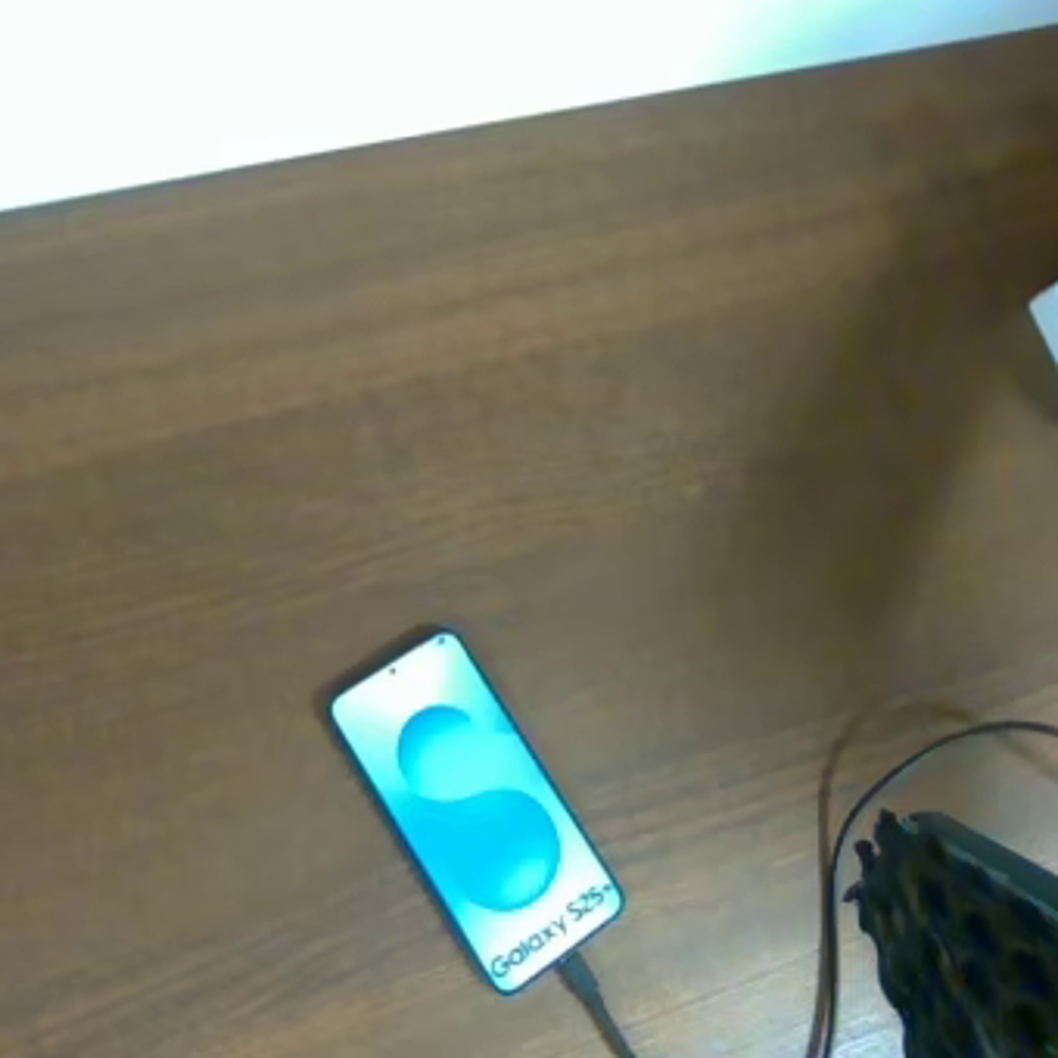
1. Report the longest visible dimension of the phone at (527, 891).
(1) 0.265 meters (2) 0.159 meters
2
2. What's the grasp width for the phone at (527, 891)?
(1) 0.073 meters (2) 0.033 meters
1
